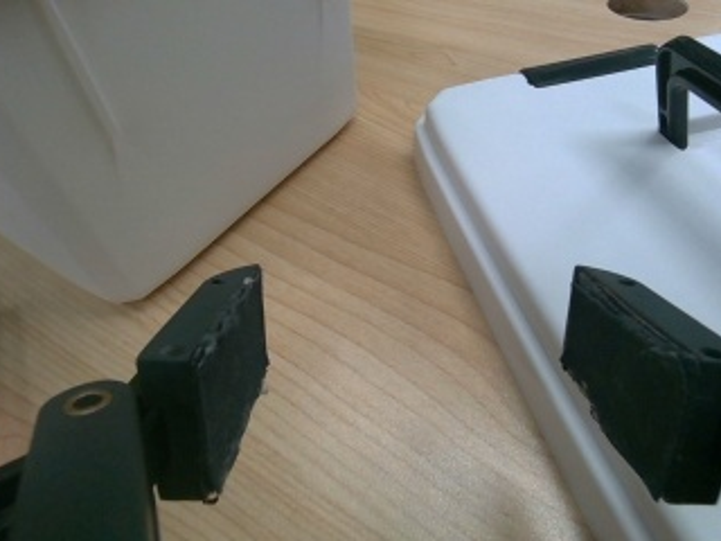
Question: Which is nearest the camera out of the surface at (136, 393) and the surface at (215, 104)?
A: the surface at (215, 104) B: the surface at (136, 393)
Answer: B

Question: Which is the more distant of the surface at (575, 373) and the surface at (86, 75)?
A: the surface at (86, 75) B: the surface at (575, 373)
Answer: A

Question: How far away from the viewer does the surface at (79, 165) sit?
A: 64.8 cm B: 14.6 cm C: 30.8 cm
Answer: B

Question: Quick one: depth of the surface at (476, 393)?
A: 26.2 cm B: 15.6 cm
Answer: B

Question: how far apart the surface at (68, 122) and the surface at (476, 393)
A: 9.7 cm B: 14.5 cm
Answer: B

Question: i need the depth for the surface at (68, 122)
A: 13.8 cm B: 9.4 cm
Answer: A

